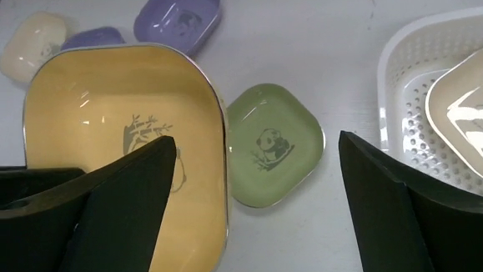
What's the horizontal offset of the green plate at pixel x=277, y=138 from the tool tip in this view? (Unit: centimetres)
Right 1.8 cm.

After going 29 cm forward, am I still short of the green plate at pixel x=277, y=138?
Nope.

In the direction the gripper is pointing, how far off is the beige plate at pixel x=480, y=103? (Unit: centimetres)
Approximately 16.0 cm.

